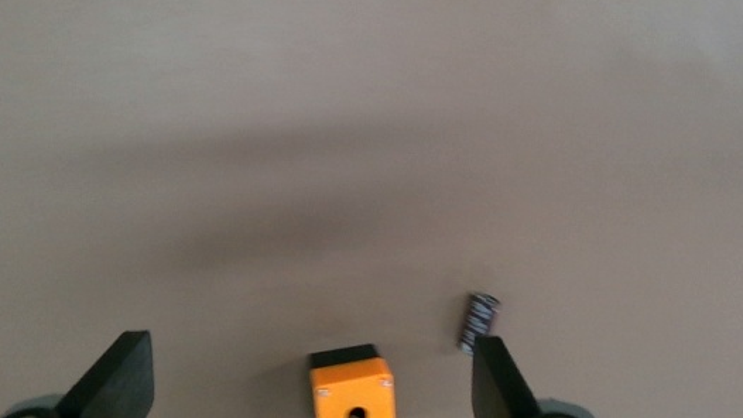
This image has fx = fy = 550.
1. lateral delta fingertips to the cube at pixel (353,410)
Right: 1.4 cm
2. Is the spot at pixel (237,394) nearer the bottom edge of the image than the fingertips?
Yes
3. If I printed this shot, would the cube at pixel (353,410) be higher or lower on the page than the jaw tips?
Lower
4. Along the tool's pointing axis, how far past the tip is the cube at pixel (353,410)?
34.3 cm
